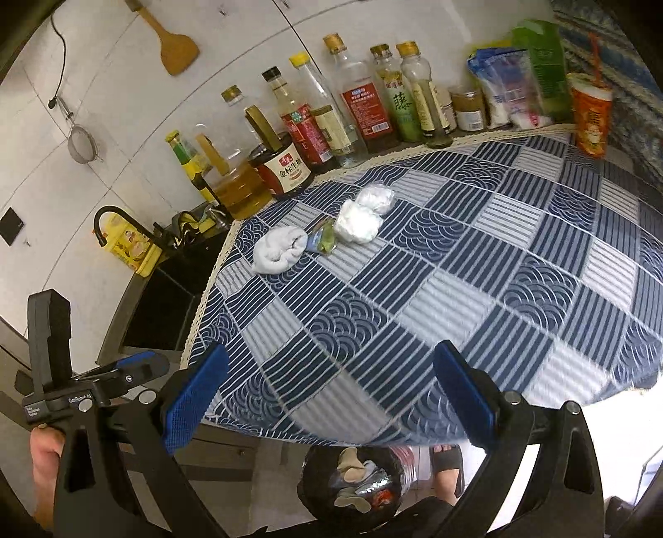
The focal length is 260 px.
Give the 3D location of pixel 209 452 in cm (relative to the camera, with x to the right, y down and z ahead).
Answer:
(-50.3, 75.3, 79.8)

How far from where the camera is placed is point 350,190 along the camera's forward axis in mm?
421

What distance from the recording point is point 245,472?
914 mm

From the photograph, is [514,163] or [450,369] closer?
[450,369]

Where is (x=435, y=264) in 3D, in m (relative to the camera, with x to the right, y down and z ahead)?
(0.117, -0.011, 0.263)

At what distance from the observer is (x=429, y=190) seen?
13.16 inches

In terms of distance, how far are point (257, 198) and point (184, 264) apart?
1.185 feet

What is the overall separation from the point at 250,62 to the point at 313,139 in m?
0.23

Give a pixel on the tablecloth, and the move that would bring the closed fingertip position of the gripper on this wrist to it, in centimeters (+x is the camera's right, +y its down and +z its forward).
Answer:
(456,290), offset (12.8, -2.1, 10.5)

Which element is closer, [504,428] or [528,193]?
[504,428]

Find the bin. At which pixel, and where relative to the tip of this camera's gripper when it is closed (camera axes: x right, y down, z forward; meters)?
[352, 484], offset (0.057, 0.469, 0.327)

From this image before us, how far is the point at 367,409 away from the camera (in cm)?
20.7

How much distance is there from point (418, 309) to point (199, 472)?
1105 mm

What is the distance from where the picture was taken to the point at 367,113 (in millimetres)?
397

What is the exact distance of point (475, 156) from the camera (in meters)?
0.33

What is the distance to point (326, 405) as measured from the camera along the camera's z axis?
22.6 centimetres

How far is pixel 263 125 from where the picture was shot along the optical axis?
385 mm

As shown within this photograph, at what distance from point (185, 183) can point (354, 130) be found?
0.50m
